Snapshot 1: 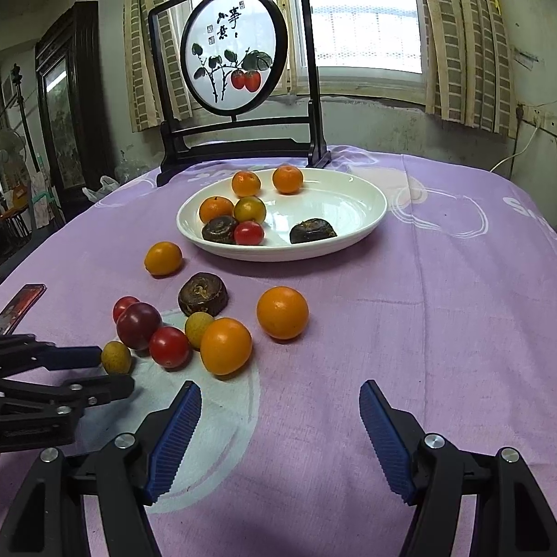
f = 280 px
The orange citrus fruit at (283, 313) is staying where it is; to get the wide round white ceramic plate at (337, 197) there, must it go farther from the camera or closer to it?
Closer.

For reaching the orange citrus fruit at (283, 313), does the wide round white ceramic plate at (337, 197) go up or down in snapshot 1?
Down.

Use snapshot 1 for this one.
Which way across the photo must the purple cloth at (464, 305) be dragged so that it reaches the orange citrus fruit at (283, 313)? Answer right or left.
Left.

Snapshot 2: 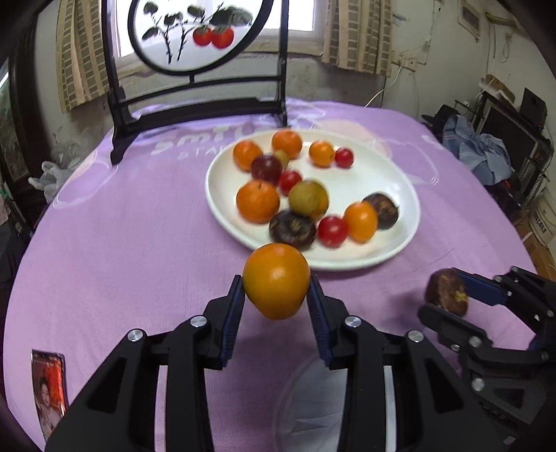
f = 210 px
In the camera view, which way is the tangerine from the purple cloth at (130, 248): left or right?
Right.

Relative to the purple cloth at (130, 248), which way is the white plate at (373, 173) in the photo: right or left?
Right.

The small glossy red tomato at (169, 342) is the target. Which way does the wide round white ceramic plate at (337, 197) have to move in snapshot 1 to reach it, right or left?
Left.

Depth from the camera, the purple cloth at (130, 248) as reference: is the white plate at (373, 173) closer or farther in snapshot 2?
Farther.

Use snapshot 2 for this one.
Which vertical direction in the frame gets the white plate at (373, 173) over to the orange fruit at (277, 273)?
Down.

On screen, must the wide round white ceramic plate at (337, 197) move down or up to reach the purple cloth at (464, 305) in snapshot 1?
Down.

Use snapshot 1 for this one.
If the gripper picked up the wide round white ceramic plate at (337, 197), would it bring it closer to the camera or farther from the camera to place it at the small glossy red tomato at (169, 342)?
Closer.

